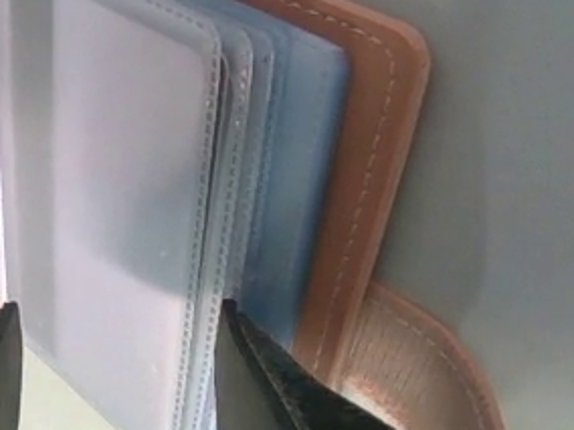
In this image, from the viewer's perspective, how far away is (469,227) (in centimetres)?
12.4

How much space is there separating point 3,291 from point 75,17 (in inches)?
3.05

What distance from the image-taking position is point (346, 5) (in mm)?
121

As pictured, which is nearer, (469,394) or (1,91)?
(469,394)

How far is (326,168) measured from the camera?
0.130 m

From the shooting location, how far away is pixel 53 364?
18.7 cm

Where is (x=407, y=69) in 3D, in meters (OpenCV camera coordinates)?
(0.015, -0.019, 0.118)

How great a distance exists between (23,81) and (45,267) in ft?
0.131

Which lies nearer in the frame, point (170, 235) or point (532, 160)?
point (532, 160)

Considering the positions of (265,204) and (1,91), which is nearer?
(265,204)

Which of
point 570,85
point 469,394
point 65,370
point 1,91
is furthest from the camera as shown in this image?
point 65,370

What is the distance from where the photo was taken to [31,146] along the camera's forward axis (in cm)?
16.3

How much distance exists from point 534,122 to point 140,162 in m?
0.061

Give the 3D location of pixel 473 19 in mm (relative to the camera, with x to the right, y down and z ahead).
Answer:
(22, -24, 113)

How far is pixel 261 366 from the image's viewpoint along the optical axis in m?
0.114

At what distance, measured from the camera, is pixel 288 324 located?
144mm

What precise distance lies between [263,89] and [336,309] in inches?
1.46

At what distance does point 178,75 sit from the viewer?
12.9 cm

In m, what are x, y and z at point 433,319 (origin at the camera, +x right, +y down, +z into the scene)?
(0.021, 0.015, 0.134)

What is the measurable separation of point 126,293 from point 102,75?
41mm

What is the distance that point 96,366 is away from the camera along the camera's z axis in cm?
17.5

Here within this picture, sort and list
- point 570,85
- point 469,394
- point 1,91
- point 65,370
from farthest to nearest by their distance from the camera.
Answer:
point 65,370 → point 1,91 → point 469,394 → point 570,85

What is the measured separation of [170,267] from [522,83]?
0.064 meters
